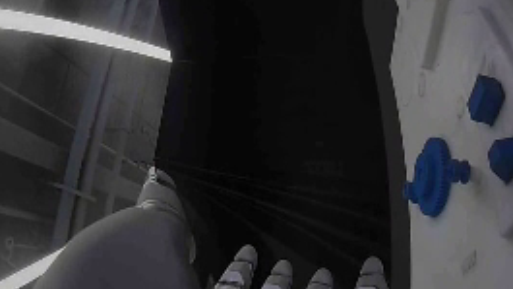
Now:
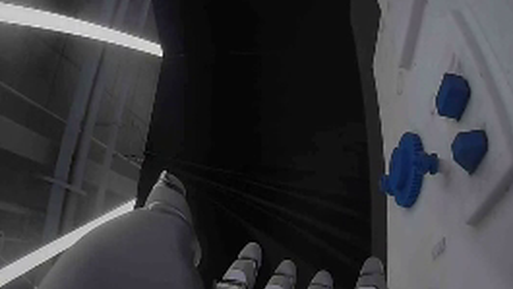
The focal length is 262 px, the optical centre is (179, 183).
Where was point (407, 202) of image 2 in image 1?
[433, 212]
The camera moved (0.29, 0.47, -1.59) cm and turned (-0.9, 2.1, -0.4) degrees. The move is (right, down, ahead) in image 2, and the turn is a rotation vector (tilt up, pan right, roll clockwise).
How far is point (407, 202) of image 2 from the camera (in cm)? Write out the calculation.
Match in image 1: (433, 212)
Lens distortion: too large to triangulate
Estimated depth ~ 17.8 cm
